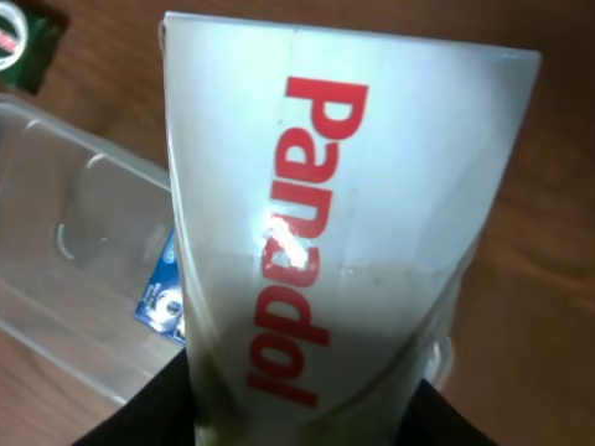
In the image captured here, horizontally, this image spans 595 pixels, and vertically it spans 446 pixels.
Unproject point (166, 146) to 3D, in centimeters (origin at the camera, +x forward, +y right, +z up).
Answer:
(33.0, -10.8, 6.3)

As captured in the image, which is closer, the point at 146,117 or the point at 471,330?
the point at 471,330

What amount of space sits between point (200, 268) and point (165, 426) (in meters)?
0.03

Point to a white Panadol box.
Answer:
(330, 211)

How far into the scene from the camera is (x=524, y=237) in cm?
29.5

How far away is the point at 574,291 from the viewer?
0.29m

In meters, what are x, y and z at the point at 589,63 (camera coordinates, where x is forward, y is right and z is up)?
(0.284, 0.205, 0.112)

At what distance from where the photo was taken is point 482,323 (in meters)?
0.30

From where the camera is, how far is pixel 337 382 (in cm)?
6.7

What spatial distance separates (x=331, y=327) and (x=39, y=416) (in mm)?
410

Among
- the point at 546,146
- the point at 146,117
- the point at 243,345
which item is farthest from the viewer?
the point at 146,117

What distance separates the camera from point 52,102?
0.34 metres

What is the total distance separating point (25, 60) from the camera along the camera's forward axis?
0.32m

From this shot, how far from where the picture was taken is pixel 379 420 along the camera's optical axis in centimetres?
6.8

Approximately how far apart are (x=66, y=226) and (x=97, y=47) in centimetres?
15.5

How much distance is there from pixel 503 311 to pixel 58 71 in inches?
16.21

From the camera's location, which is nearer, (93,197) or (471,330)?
(471,330)

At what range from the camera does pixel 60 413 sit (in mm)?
354
